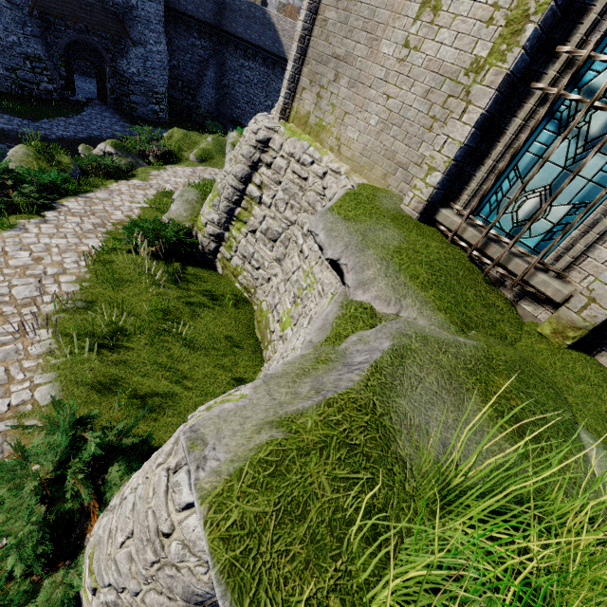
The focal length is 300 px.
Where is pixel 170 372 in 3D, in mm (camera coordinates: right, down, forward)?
(-2832, 1461, 6449)

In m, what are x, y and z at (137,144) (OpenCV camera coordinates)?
(-8.78, -8.38, 16.02)

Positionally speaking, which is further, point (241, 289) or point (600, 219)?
point (241, 289)

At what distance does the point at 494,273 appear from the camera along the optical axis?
203 inches

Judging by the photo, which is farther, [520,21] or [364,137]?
[364,137]

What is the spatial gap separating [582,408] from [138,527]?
4723mm

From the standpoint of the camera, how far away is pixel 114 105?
85.8 feet

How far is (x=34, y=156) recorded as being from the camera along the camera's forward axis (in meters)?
11.8

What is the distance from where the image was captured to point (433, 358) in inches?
113

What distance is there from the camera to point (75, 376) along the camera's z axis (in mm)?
5750

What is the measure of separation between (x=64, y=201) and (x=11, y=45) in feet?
66.4

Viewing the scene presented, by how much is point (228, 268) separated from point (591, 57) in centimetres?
845

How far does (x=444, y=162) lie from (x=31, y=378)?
320 inches

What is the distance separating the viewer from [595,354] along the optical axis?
4406mm

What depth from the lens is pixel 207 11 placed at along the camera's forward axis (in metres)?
26.5

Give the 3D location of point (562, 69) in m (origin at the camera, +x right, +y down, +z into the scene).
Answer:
(3.43, -3.09, 4.02)

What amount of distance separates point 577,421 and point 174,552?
13.2 feet

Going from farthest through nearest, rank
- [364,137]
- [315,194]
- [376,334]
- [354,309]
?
[315,194]
[364,137]
[354,309]
[376,334]

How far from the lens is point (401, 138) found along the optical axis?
5859mm

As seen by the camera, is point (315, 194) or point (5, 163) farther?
point (5, 163)

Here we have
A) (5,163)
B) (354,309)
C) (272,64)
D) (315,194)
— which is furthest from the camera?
(272,64)

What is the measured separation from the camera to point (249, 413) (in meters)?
2.20

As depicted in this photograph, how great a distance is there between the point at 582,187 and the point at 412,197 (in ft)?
7.61
